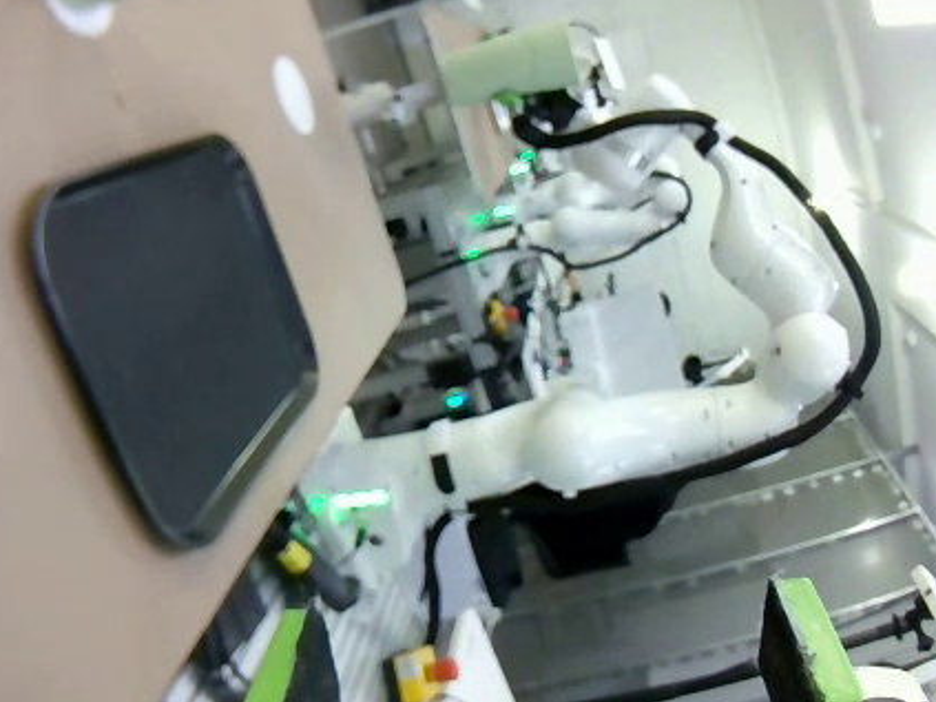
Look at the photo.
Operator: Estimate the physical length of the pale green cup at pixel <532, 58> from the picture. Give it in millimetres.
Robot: 165 mm
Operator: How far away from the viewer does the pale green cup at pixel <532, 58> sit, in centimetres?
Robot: 96.1 cm
